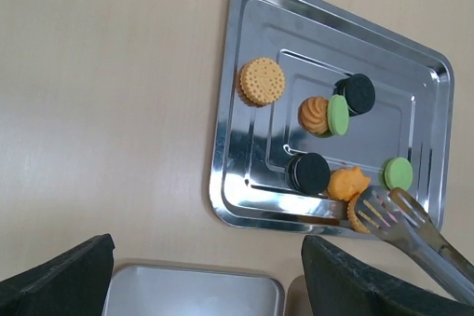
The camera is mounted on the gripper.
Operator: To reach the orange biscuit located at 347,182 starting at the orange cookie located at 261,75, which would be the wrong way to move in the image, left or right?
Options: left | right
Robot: left
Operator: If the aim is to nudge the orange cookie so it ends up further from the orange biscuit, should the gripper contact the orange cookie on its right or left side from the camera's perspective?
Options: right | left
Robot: right
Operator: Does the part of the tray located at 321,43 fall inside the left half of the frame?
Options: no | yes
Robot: no
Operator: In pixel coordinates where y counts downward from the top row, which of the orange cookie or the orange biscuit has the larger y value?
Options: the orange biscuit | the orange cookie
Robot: the orange biscuit
